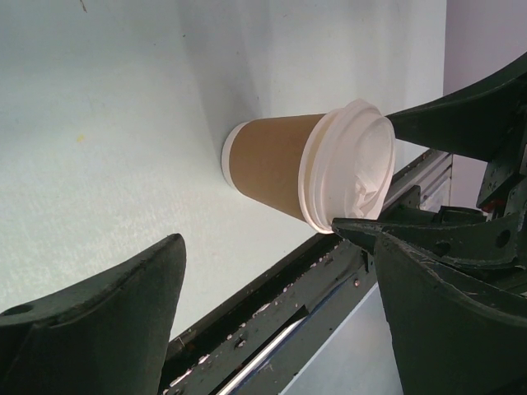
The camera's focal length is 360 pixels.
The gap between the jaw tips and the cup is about 7.8 centimeters.
